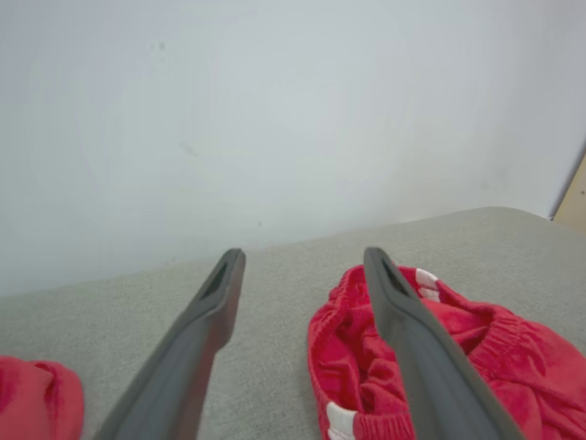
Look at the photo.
The range from the camera to the garment located at column 504, row 351 is 16 cm.
In this image, the depth of pixel column 69, row 335 is roughly 24 cm.
The distance separating the garment located at column 504, row 351 and pixel column 282, row 214 is roughly 53 cm.
Pixel column 456, row 241 appears at a camera distance of 43 cm.
Pixel column 223, row 315 has a depth from the camera of 8 cm.
The distance between the camera and pixel column 282, row 214 comes out to 66 cm.
